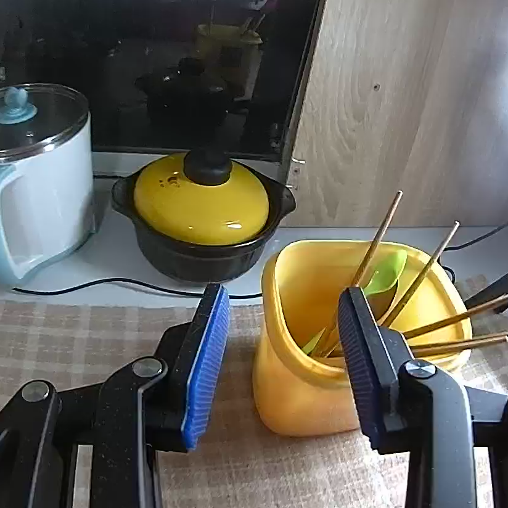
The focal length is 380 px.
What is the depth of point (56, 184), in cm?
31.9
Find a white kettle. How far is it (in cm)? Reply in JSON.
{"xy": [18, 145], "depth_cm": 27.3}
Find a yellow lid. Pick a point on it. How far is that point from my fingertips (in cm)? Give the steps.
Where the fingertips would meet: at (280, 299), depth ≈ 13.1 cm
Yellow lid: at (203, 198), depth ≈ 36.2 cm
Forward = object depth − fingertip depth = 36.2 − 13.1 = 23.1 cm
Right of the fingertips ≈ -7.6 cm
Down from the fingertips ≈ -3.7 cm
Total distance = √(forward² + right² + down²) = √(23.1² + (-7.6)² + (-3.7)²) = 24.6 cm
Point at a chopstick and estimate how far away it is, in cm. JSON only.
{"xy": [322, 349], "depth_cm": 29.8}
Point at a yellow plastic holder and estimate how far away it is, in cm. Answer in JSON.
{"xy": [302, 396], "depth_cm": 22.0}
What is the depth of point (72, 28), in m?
0.40
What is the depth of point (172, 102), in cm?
50.9
